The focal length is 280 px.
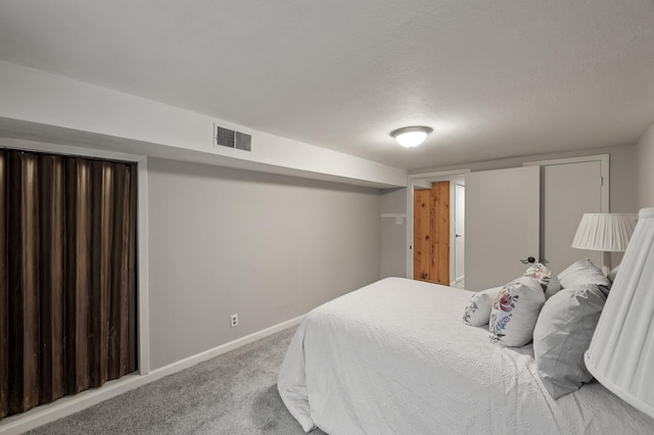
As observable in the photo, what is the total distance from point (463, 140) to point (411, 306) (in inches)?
72.2

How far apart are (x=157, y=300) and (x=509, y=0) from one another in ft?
9.83

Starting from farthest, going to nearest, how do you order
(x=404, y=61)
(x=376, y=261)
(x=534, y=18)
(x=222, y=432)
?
(x=376, y=261) > (x=222, y=432) > (x=404, y=61) > (x=534, y=18)

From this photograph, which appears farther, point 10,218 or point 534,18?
point 10,218

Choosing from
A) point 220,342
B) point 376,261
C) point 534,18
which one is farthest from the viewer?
point 376,261

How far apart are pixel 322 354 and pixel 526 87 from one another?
216 centimetres

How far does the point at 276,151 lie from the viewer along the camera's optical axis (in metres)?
2.78

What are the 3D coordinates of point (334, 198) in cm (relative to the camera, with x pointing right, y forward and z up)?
(11, 411, 28)

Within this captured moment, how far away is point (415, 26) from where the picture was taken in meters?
1.18

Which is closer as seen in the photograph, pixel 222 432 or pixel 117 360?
pixel 222 432

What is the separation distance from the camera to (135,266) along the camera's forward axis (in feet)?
7.73

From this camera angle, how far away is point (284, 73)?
5.15 feet

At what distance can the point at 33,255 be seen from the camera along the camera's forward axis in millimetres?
1866

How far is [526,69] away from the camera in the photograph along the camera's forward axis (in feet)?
4.96

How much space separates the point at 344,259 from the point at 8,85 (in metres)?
3.70

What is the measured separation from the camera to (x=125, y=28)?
1.19 m

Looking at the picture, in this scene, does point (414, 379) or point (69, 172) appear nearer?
point (414, 379)

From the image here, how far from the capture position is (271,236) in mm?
3291

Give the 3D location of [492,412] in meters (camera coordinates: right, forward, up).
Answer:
(0.75, 1.26, -0.88)

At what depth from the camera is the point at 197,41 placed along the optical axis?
128 centimetres

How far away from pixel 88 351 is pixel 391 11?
116 inches

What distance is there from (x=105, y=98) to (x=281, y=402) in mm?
2397

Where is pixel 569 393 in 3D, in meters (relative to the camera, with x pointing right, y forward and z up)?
(1.03, 1.18, -0.75)
